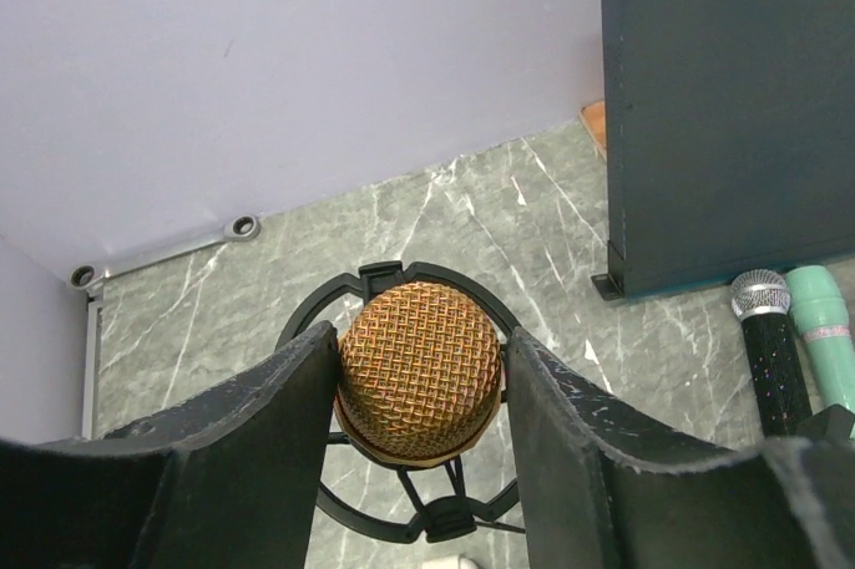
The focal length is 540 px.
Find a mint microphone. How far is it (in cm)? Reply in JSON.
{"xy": [818, 313], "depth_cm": 47.2}
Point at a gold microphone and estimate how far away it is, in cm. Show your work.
Position in the image: (418, 394)
Edges: (411, 465), (429, 283)
Size in pixels = sqrt((429 - 411)**2 + (465 - 283)**2) = 183 px
Physical size ~ 4.7 cm
Depth = focal length * physical size / size in pixels = 540 * 4.7 / 183 = 13.9 cm
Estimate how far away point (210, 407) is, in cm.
8.7
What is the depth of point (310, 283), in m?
0.601
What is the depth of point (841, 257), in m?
0.535
